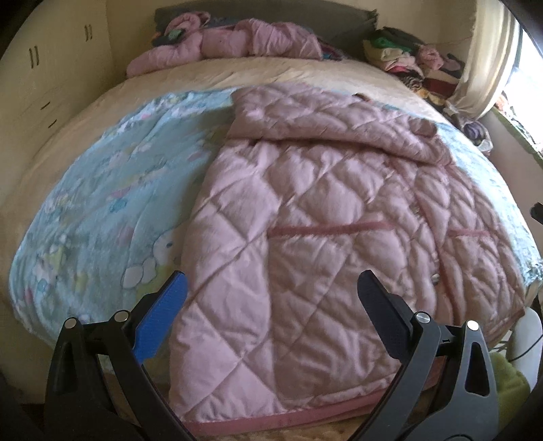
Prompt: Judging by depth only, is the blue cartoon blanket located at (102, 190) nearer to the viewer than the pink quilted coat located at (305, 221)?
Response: No

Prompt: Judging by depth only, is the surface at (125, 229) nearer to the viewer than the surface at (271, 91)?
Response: Yes

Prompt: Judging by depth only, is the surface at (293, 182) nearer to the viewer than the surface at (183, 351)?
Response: No

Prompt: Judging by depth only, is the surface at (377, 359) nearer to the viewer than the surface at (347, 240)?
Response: Yes

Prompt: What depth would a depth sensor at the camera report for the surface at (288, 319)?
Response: Roughly 15.7 cm

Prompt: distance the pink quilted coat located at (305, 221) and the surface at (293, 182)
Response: Roughly 5.6 cm

